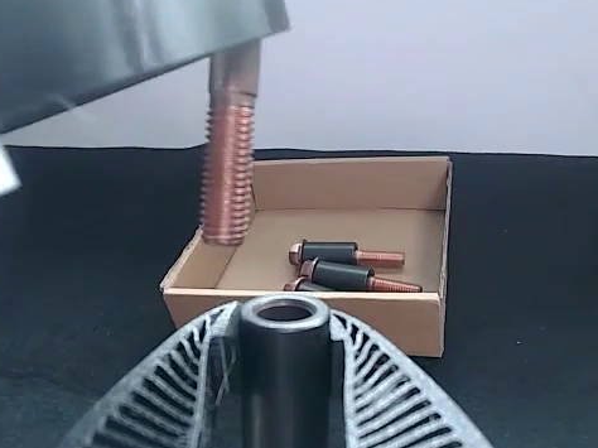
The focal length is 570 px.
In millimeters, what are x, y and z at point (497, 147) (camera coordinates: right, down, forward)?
(162, -63, 469)

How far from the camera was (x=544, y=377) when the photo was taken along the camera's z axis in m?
0.290

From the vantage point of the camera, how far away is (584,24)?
40.2cm

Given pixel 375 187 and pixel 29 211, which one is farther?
pixel 29 211

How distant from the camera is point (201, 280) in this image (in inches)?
13.93

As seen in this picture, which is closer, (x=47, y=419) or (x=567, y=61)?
(x=47, y=419)

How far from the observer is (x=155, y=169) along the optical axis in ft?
1.905

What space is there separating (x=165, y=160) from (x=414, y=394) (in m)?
0.526

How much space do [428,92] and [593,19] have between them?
12.5 cm

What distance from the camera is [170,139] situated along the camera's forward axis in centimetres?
58.3

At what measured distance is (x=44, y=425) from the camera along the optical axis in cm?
31.5

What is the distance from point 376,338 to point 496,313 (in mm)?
239

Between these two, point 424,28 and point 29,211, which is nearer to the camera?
point 424,28

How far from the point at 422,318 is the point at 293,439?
0.584ft

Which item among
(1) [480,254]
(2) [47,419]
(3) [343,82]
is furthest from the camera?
(3) [343,82]

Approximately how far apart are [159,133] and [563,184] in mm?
378

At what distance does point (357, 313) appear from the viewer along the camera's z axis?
294 mm

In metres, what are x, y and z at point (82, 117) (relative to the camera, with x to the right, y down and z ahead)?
(-0.229, -0.112, 0.609)

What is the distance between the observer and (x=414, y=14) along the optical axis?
1.432ft

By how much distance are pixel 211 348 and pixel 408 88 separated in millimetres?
395

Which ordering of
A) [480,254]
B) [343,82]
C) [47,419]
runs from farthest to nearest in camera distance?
[343,82] > [480,254] > [47,419]

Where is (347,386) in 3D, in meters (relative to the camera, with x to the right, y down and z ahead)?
(0.009, 0.030, 0.106)

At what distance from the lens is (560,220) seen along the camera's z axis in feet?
1.306
